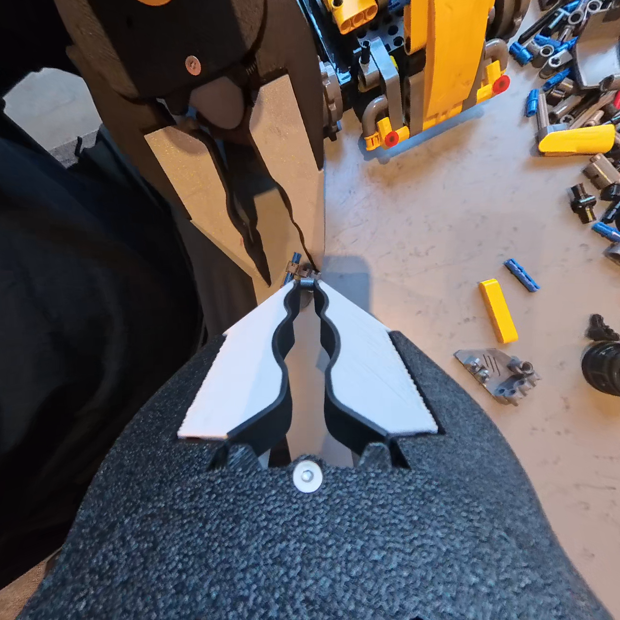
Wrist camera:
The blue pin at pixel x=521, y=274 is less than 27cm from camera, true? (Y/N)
Y
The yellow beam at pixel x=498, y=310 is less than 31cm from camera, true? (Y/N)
Y
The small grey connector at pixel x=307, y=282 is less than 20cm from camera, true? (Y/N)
Y
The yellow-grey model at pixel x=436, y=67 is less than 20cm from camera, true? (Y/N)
Y
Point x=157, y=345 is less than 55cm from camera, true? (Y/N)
Y
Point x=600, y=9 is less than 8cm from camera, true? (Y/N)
N
